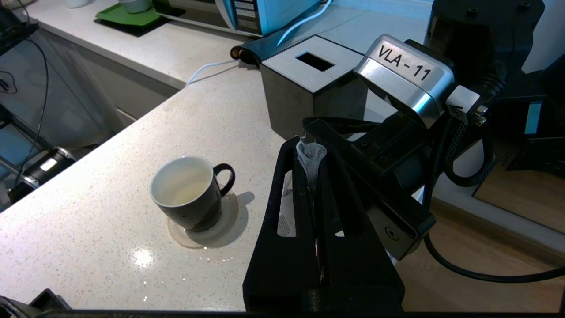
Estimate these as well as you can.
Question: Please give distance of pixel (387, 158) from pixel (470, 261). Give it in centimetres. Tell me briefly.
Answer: Straight line: 127.1 centimeters.

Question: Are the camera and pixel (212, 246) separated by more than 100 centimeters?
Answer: no

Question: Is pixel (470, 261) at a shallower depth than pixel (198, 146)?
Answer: no

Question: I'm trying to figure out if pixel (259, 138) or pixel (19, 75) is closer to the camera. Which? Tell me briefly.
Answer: pixel (259, 138)

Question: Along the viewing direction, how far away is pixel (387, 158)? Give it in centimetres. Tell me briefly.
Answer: Estimated at 19.4 centimeters.

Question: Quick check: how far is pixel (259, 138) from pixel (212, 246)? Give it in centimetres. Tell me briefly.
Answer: Somewhere around 22.4 centimeters.

